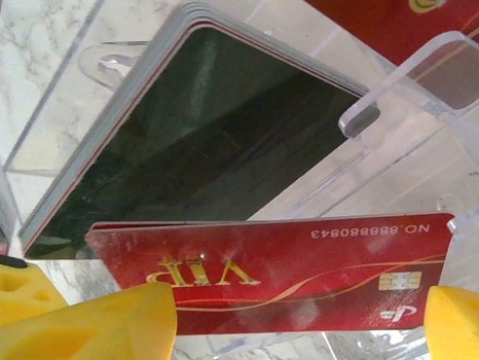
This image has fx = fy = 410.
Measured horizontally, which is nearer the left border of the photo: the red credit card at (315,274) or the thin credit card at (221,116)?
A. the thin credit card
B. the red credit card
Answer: A
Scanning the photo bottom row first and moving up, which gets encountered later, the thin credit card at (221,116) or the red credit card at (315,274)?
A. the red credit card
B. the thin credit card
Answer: B
